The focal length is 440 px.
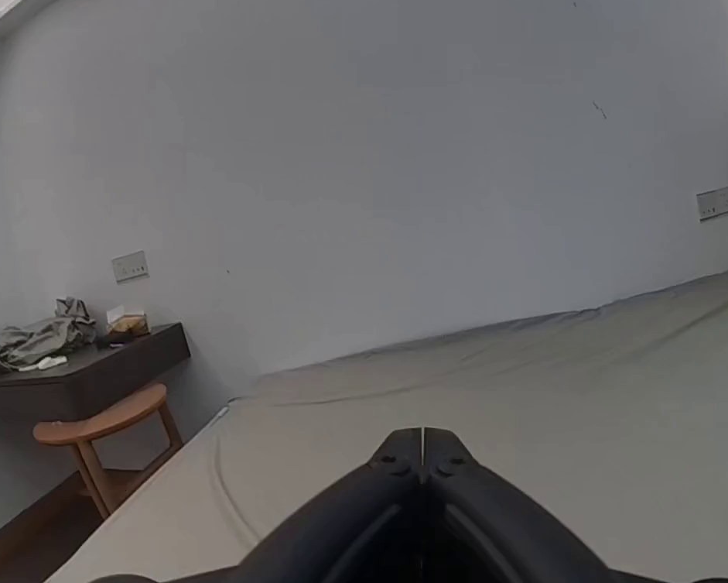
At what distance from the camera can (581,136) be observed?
1.25 metres

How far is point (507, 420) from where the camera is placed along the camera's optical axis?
0.83 meters

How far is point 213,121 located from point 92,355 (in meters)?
0.90

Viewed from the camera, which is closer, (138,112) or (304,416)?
(304,416)

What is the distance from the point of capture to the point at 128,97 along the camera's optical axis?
4.915 ft

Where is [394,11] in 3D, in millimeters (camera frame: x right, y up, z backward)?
(81, 941, -1278)

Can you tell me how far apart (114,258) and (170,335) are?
1.400ft

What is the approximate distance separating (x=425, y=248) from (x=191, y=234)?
2.795 ft

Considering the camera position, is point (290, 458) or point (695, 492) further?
point (290, 458)

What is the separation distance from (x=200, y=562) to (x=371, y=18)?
60.88 inches

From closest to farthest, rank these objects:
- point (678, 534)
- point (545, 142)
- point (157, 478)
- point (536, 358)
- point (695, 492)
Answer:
point (678, 534) → point (695, 492) → point (157, 478) → point (536, 358) → point (545, 142)

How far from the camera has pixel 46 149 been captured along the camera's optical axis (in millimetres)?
1614

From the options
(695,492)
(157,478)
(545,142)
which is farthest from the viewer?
(545,142)

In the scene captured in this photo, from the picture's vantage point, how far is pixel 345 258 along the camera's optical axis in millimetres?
1459

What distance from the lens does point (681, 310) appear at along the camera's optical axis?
1.04 meters

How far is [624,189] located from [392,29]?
0.96 meters

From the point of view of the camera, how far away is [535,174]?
1.30m

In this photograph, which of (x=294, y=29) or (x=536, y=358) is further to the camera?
(x=294, y=29)

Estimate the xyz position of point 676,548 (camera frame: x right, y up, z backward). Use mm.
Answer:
(351, -321, -375)

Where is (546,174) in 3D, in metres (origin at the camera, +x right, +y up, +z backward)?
(0.585, 0.373, -1.295)

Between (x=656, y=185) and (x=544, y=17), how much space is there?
27.47 inches

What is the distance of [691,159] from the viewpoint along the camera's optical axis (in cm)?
118.3

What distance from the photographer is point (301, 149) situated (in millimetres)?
1418
